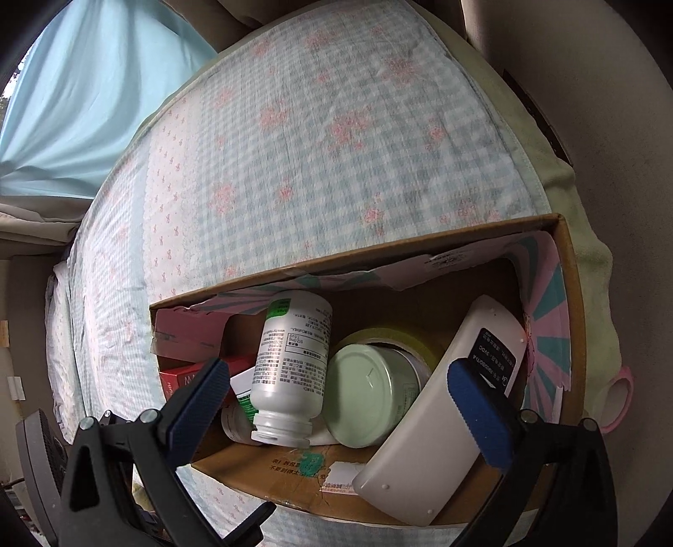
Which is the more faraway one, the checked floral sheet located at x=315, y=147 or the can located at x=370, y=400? The checked floral sheet.
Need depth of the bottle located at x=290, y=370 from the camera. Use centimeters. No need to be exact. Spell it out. Fifteen centimetres.
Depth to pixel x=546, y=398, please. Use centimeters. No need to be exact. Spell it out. Eleven centimetres.
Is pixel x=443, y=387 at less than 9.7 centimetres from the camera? No.
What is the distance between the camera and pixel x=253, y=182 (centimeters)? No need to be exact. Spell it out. Twenty-seven centimetres.
